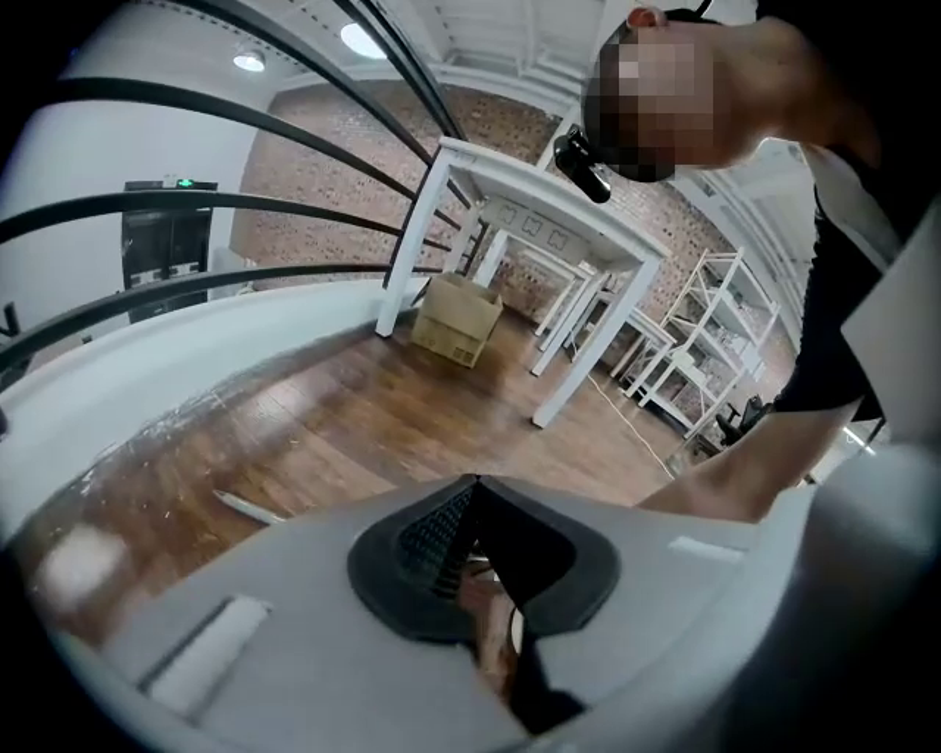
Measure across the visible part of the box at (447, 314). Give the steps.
Physical span ≈ 28.5 cm
Edges: (422, 303), (490, 334)
Span in pixels = √((490 − 422)² + (334 − 303)²) = 75 px
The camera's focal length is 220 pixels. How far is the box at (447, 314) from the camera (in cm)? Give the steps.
Distance from the camera = focal length × physical span / span in pixels = 220 × 28.5 / 75 = 83.6 cm
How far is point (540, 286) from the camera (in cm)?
219.2
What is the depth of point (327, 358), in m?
0.63
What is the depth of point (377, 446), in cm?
47.0
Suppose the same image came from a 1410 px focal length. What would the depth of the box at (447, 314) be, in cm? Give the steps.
Distance from the camera = focal length × physical span / span in pixels = 1410 × 28.5 / 75 = 535.8 cm
